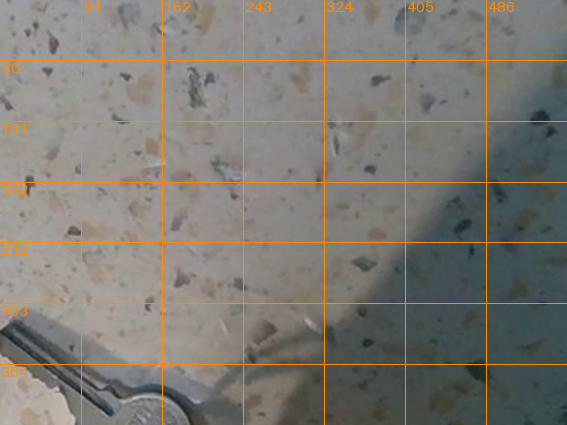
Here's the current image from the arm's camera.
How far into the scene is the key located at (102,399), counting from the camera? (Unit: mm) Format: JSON {"answer_mm": 96}
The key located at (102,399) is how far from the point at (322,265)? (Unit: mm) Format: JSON {"answer_mm": 38}
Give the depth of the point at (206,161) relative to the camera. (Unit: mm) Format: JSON {"answer_mm": 86}
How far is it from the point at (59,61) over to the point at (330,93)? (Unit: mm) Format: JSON {"answer_mm": 35}
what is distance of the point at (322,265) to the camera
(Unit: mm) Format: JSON {"answer_mm": 84}
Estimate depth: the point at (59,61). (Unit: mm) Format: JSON {"answer_mm": 90}
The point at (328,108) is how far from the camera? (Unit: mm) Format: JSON {"answer_mm": 81}
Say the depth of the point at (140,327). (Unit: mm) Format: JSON {"answer_mm": 93}
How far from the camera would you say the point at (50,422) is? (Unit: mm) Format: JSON {"answer_mm": 100}
